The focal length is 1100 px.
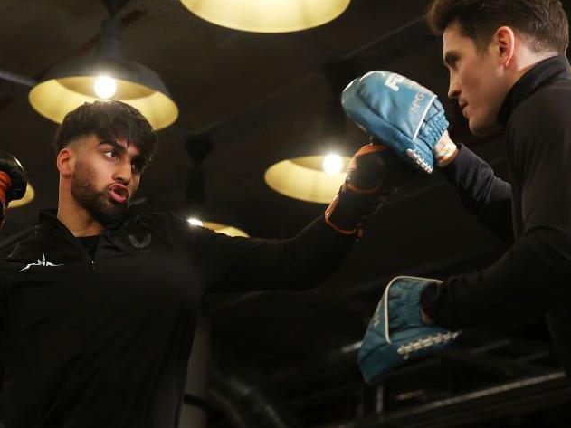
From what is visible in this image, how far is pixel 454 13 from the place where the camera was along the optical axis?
7.09 ft

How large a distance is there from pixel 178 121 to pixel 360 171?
4.15m

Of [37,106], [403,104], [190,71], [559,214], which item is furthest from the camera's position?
[190,71]

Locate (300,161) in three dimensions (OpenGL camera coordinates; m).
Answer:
(0.08, 0.27, -5.58)

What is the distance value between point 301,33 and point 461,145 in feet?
9.24

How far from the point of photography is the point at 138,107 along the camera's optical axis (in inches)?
195

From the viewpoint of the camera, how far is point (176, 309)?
98.4 inches

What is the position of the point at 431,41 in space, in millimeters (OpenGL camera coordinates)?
(697, 827, -5224)

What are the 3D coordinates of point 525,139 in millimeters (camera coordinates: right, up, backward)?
(410, 127, -1863)

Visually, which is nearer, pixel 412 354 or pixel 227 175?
pixel 412 354

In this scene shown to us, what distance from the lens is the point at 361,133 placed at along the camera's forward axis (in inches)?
252

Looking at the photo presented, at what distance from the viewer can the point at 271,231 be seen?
790 centimetres

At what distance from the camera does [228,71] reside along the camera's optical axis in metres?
5.92

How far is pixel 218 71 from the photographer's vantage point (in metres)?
5.93

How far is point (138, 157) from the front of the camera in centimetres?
277

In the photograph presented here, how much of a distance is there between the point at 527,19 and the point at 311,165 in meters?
3.53

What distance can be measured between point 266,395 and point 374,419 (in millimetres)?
1049

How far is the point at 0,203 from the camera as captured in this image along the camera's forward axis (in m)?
2.60

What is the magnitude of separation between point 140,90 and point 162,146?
73.7 inches

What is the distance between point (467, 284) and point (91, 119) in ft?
4.13

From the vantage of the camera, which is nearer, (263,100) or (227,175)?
(263,100)

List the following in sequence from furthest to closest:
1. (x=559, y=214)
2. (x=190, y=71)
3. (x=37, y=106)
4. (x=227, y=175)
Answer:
(x=227, y=175) → (x=190, y=71) → (x=37, y=106) → (x=559, y=214)

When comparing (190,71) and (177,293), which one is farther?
(190,71)
